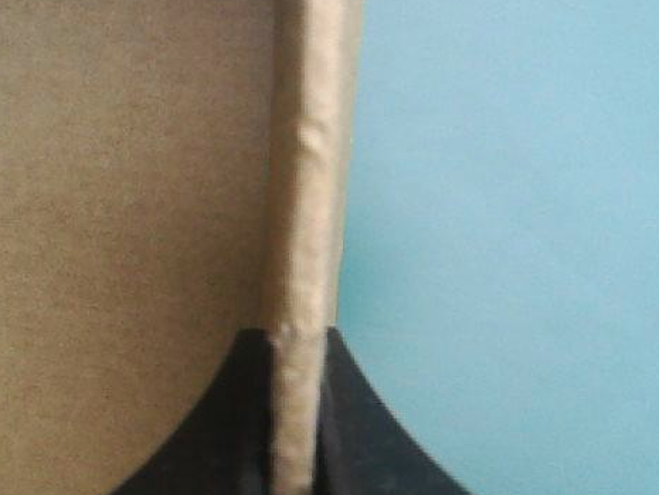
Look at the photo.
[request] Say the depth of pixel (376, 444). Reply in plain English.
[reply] I'd say 8.6 cm.
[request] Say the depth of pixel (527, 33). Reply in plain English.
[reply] I'd say 24.0 cm.
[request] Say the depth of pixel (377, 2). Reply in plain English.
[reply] I'd say 23.5 cm.
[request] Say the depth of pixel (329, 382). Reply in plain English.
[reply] I'd say 9.9 cm.
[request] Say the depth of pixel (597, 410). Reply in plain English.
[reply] I'd say 25.6 cm.
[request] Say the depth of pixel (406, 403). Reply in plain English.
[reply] I'd say 25.1 cm.
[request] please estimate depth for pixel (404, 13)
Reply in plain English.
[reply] About 23.6 cm.
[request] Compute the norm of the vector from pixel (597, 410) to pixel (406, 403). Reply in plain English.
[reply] My estimate is 6.6 cm.
